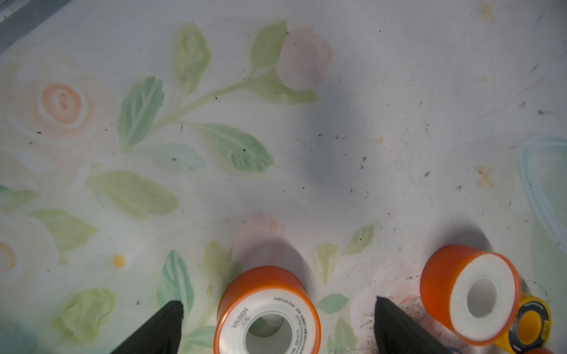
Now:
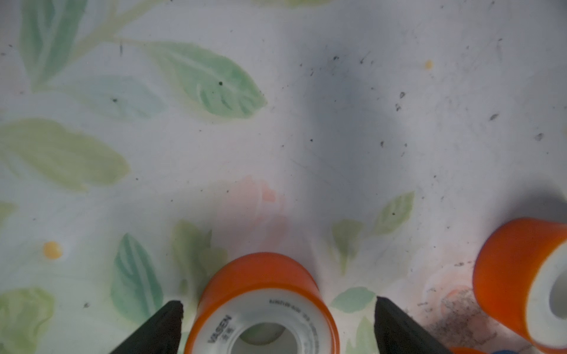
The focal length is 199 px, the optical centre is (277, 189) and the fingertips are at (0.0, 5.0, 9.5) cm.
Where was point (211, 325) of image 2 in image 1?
[234, 314]
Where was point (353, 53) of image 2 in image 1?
[331, 132]
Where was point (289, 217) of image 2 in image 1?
[287, 240]
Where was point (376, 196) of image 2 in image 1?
[348, 226]
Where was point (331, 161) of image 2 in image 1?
[317, 202]
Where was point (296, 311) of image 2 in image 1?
[292, 306]
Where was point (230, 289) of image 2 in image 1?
[247, 289]
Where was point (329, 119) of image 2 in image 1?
[316, 173]
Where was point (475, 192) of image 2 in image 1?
[418, 225]
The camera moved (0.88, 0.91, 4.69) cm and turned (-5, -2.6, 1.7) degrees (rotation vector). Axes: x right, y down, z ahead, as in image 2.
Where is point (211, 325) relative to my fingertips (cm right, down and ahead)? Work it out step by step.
Match in image 1: (234, 314)
Lens distortion: small
With the camera's turn undone = (234, 314) rotated by (5, 2.6, -1.7) degrees = (248, 291)
Shift in x = 248 - 211 = 37 px
Pixels from centre = 248 - 277 = -29 px
Depth = (focal length * move right - pixels from centre * move ahead) / shift = (199 * 0.88 - (-29) * 4.69) / 37 = (175.12 - (-136.01)) / 37 = 311.13 / 37 = 8.4 cm
Right of the camera: about -2.8 cm
Down from the camera: about 5.4 cm
From the fingertips = (right, down, depth) - fingertips = (-2.8, 5.4, 8.4) - (0.0, 5.0, 9.5) = (-2.8, 0.4, -1.1) cm
Between the fingers? maybe
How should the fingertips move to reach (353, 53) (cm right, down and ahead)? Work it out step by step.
Match in image 1: (331, 132)
Lens distortion: small
With the camera's turn undone = (331, 132) rotated by (5, 2.6, -1.7) degrees = (341, 110)
Shift in y = 110 - 53 = 57 px
Pixels from centre = 110 - 189 = -79 px
Depth = (focal length * move down - pixels from centre * move ahead) / shift = (199 * 0.91 - (-79) * 4.69) / 57 = (181.09 - (-370.51)) / 57 = 551.6 / 57 = 9.7 cm
Right of the camera: about 3.7 cm
Down from the camera: about -6.2 cm
From the fingertips = (right, down, depth) - fingertips = (3.7, -6.2, 9.7) - (0.0, 5.0, 9.5) = (3.7, -11.2, 0.2) cm
Between the fingers? no
